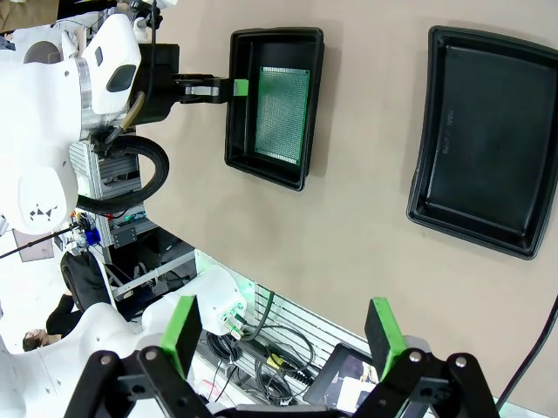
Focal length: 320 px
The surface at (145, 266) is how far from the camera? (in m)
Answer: It's roughly 2.559m from the lens.
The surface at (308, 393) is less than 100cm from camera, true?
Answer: yes
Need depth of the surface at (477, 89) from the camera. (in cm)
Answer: 23.2cm.
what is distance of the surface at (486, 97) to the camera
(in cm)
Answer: Its depth is about 23.0cm.
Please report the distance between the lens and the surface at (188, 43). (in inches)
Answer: I'd say 17.8in.
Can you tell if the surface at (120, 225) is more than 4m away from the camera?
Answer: no
